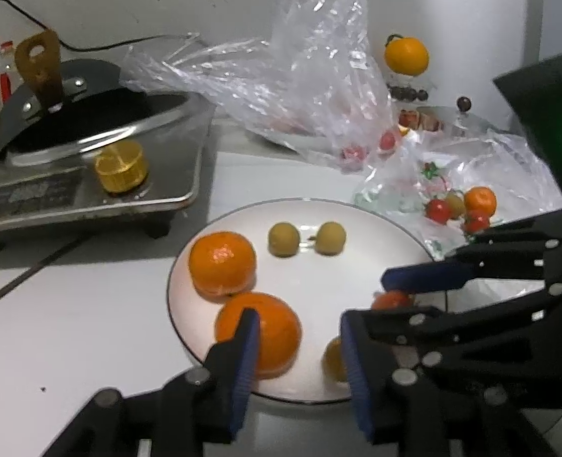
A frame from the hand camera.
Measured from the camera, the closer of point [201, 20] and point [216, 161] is point [216, 161].
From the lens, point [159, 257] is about 25.0 cm away.
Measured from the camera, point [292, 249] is 23.2 cm away.
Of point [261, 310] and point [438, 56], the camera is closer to point [261, 310].
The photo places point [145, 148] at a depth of 24.7 cm.
